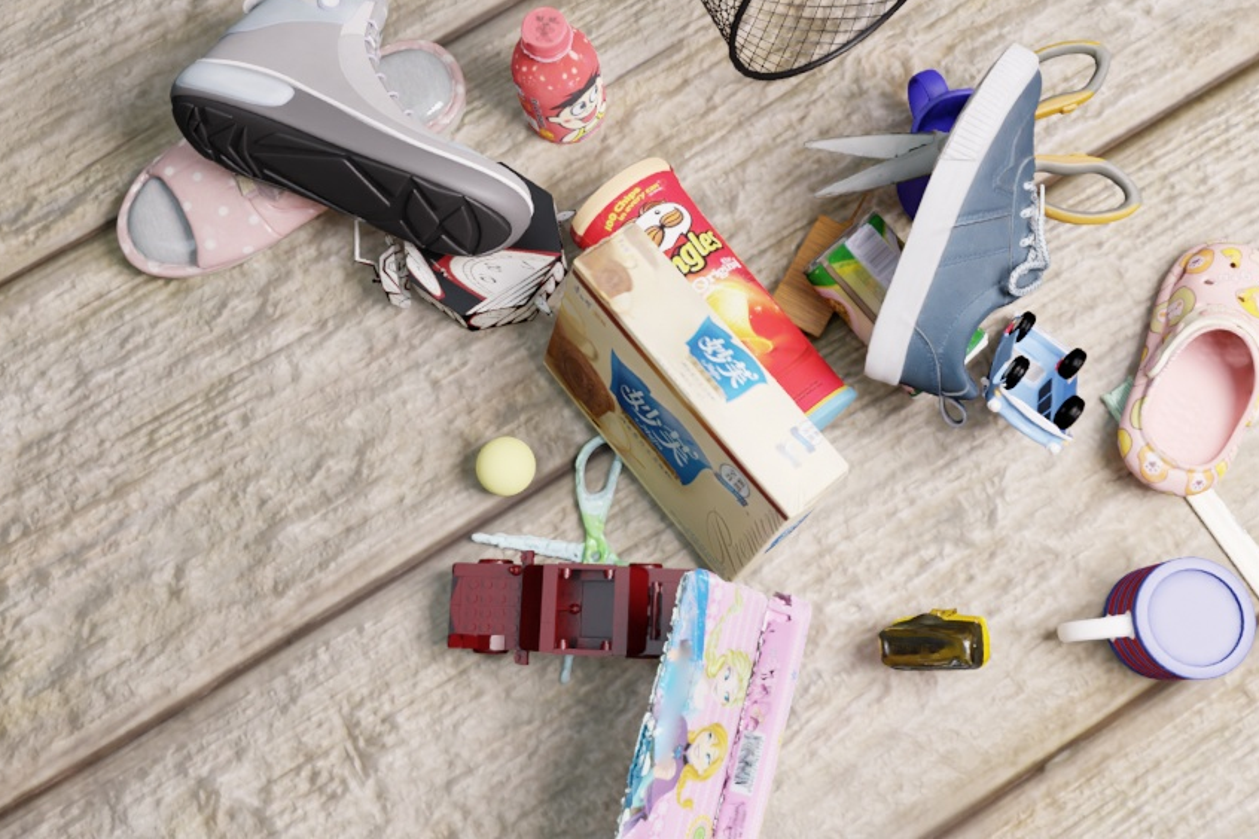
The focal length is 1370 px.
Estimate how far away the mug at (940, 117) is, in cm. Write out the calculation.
Edge pixels: (969, 88), (908, 218)
Real size parallel to the image plane ≈ 10.2 cm
Size in pixels = sqrt((969 - 908)^2 + (218 - 88)^2) = 144 px
Distance from the camera = focal length * real size / size in pixels = 1370 * 10.2 / 144 = 97.0 cm
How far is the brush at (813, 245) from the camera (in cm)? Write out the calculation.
Edge pixels: (869, 198), (797, 327)
Real size parallel to the image plane ≈ 10.6 cm
Size in pixels = sqrt((869 - 797)^2 + (327 - 198)^2) = 148 px
Distance from the camera = focal length * real size / size in pixels = 1370 * 10.6 / 148 = 98.1 cm
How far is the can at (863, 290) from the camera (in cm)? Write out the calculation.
Edge pixels: (848, 228), (967, 362)
Real size parallel to the image plane ≈ 12.2 cm
Size in pixels = sqrt((967 - 848)^2 + (362 - 228)^2) = 179 px
Distance from the camera = focal length * real size / size in pixels = 1370 * 12.2 / 179 = 93.4 cm
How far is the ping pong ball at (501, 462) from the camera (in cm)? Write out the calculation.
Edge pixels: (473, 466), (537, 466)
Real size parallel to the image plane ≈ 4.3 cm
Size in pixels = 537 - 473 = 64 px
Distance from the camera = focal length * real size / size in pixels = 1370 * 4.3 / 64 = 92.0 cm
